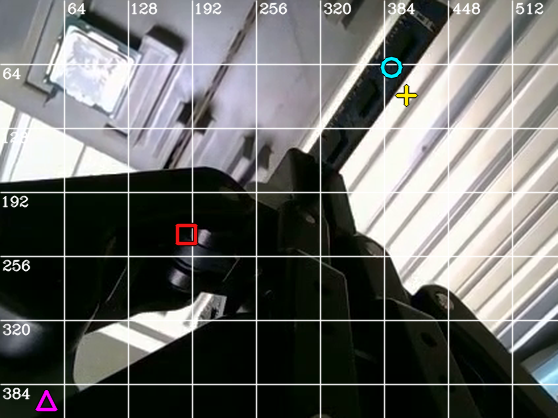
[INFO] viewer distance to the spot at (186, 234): 4 inches
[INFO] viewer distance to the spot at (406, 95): 10 inches
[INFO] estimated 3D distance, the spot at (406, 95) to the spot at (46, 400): 9 inches
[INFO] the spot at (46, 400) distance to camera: 3 inches
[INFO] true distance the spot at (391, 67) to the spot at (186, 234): 3 inches
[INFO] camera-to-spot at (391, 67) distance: 5 inches
